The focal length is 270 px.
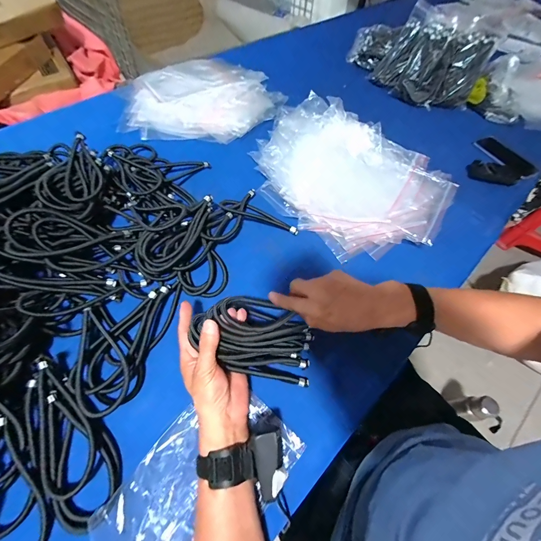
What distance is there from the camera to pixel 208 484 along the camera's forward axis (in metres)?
0.300

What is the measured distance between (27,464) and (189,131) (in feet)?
2.323

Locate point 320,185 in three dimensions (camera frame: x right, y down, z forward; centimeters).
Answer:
(10.6, -17.9, 57.5)

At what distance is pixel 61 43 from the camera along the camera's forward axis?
139.3 cm

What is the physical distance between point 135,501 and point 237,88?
0.885m

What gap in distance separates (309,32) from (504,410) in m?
1.892

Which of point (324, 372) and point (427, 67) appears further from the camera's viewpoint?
point (427, 67)

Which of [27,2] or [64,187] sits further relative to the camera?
[27,2]

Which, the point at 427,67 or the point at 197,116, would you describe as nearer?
the point at 197,116

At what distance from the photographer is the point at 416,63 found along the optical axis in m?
0.800

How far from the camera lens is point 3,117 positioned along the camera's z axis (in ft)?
3.510

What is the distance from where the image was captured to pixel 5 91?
3.747 feet

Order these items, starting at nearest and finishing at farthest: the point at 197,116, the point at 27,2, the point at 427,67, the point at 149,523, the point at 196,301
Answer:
the point at 149,523 → the point at 196,301 → the point at 197,116 → the point at 427,67 → the point at 27,2

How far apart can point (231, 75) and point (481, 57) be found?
0.737 meters

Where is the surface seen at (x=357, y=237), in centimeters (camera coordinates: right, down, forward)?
(16.3, -6.3, 51.3)

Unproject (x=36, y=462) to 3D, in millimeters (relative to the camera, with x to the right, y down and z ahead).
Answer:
(-287, 235, 334)

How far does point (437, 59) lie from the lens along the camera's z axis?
0.769 meters

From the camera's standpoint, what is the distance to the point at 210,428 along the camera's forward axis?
0.318 meters

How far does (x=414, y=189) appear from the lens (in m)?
0.561

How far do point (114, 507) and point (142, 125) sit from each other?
78.2 centimetres

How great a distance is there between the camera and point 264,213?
0.580 metres

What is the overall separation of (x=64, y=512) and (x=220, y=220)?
1.529ft

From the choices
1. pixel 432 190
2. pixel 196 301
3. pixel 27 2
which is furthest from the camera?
pixel 27 2
